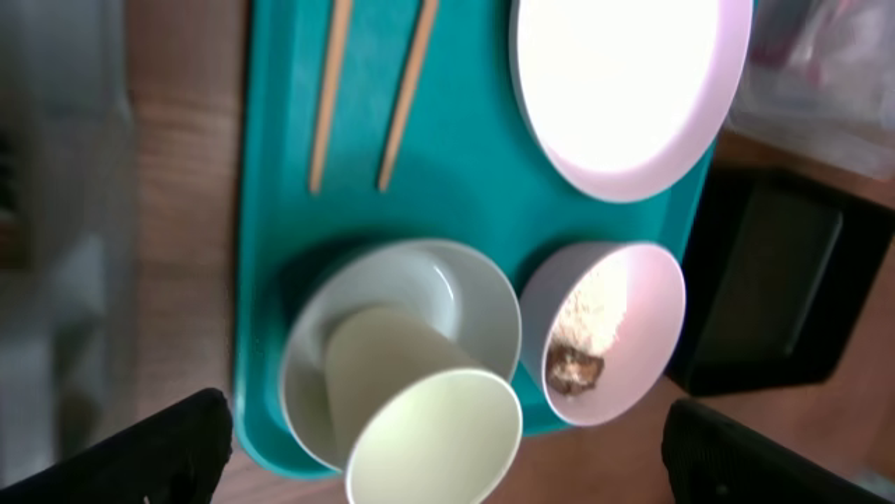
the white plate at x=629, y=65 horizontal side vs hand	right
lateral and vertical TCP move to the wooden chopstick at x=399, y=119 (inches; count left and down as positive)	0.9, -1.3
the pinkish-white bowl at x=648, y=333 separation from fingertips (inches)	10.6
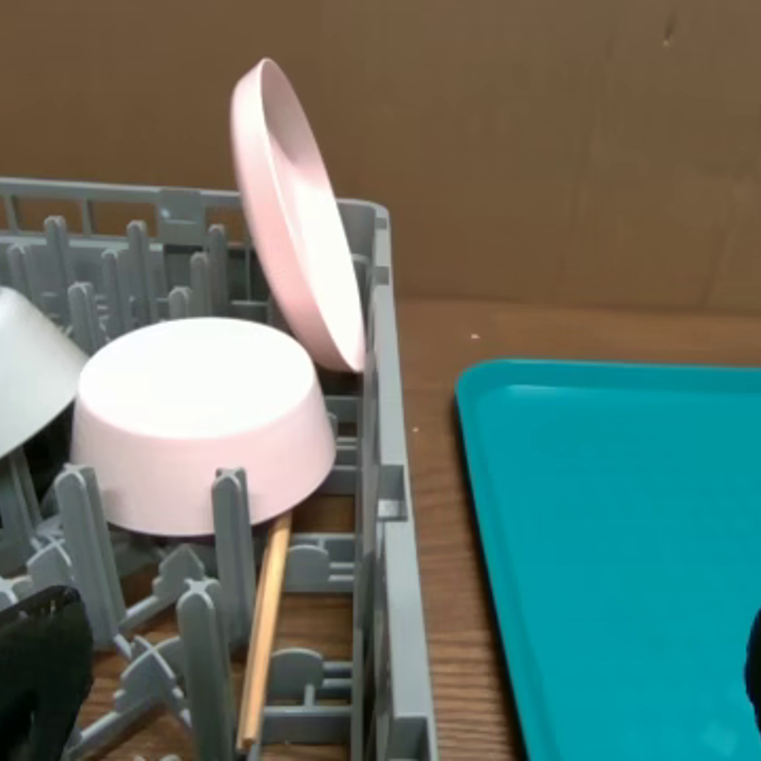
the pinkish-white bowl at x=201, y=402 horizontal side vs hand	left
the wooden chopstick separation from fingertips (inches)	7.9
